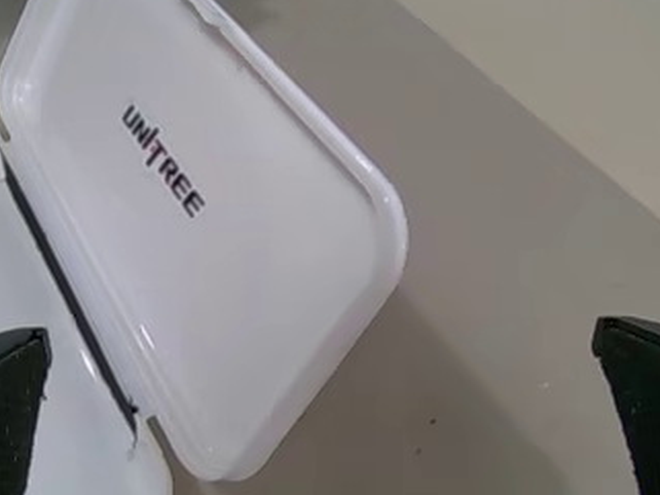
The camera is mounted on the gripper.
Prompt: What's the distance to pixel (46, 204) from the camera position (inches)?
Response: around 9.9 inches

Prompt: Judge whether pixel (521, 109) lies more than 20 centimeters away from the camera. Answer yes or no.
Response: yes

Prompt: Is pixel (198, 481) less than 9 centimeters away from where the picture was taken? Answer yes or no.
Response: no

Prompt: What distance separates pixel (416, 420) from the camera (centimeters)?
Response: around 23.3 centimeters

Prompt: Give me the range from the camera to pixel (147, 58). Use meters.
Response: around 0.231 meters

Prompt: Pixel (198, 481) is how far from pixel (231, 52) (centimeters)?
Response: around 11.1 centimeters

